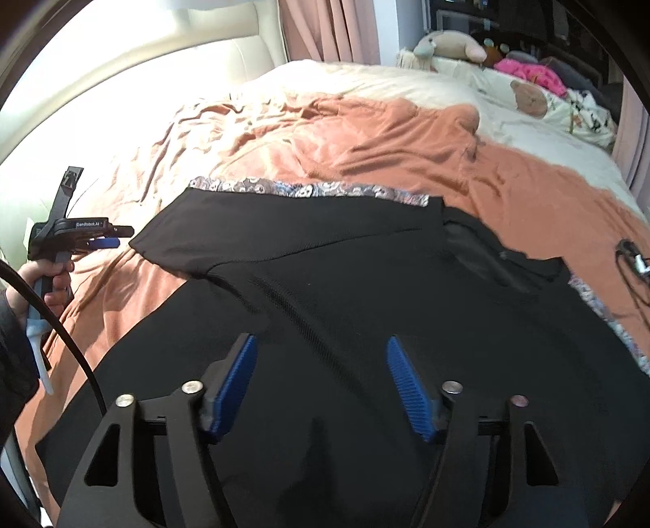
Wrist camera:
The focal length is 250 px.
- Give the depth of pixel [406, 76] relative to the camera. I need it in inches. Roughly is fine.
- 28 inches
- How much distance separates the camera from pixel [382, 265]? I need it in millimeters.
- 282 millimeters
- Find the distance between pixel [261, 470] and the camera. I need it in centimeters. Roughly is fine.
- 15 centimeters
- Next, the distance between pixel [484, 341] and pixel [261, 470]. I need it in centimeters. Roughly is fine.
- 23 centimeters
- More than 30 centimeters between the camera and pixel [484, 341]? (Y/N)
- N
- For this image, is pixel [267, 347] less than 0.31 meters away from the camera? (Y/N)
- Y
